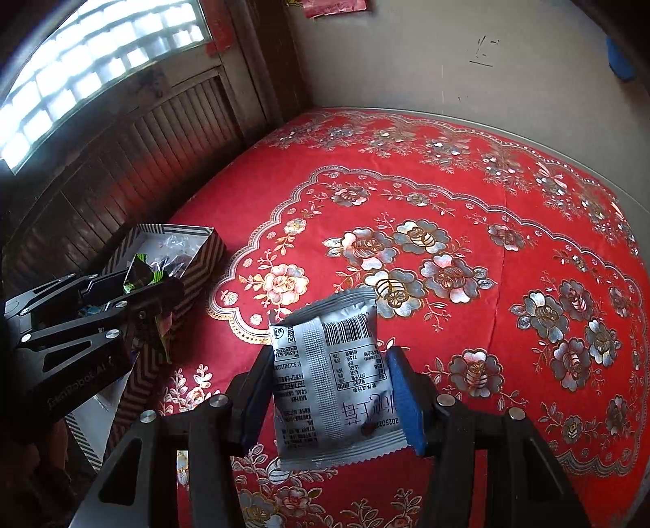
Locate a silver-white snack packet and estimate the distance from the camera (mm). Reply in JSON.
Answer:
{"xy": [333, 374], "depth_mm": 103}

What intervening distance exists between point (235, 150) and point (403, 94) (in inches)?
17.44

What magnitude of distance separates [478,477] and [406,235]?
24.8 cm

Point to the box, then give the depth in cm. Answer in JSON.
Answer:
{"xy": [203, 260], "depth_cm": 26.5}

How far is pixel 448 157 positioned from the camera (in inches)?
13.41

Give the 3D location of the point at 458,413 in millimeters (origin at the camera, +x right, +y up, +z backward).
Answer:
(41, -40, -64)

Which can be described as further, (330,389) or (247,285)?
(247,285)

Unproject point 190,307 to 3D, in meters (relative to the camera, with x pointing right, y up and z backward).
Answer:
(-0.157, -0.024, -0.257)

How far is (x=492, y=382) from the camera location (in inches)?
6.40

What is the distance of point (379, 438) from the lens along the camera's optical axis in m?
0.094

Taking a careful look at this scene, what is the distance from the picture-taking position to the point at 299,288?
0.811ft

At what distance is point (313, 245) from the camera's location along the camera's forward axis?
0.276 metres

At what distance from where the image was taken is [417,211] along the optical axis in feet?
0.920

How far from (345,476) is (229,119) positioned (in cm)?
67.5

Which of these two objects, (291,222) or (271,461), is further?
(291,222)

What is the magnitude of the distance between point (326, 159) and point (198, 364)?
36.1 centimetres

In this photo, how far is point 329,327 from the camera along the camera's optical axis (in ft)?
0.367

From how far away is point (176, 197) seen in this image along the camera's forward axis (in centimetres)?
43.4

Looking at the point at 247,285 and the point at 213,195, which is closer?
the point at 247,285
